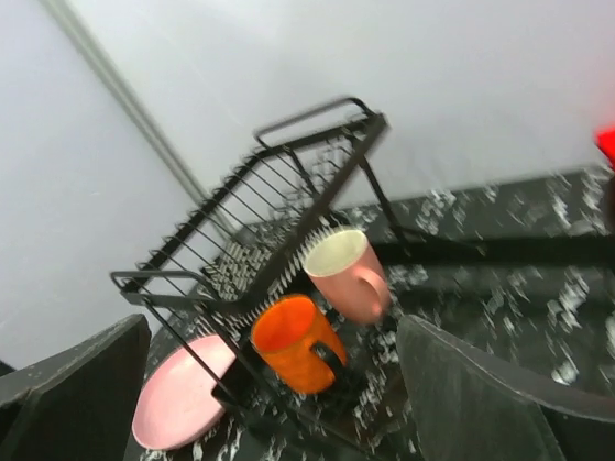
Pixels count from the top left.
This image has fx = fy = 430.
1. If a printer prints this photo starting from its bottom edge, which of the orange cup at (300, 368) or the cream-pink mug gets printed first?
The orange cup
2. From the camera's view, to which side is the cream-pink mug displaced from the gripper, left or right?
Right
